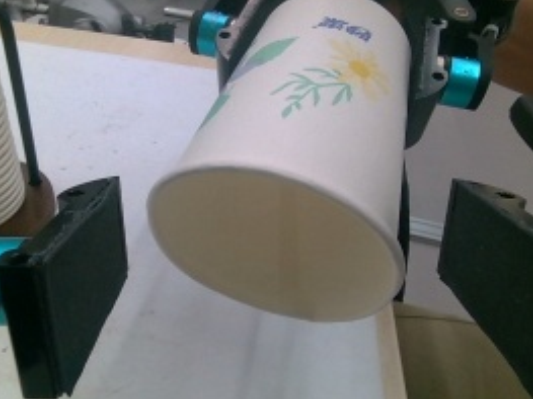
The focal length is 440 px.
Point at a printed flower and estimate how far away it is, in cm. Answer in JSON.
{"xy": [355, 63], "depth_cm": 11.8}
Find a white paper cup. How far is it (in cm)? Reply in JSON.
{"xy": [274, 203], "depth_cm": 9.7}
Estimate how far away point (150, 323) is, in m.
0.230
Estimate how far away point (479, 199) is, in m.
0.091
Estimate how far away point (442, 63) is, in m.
0.134
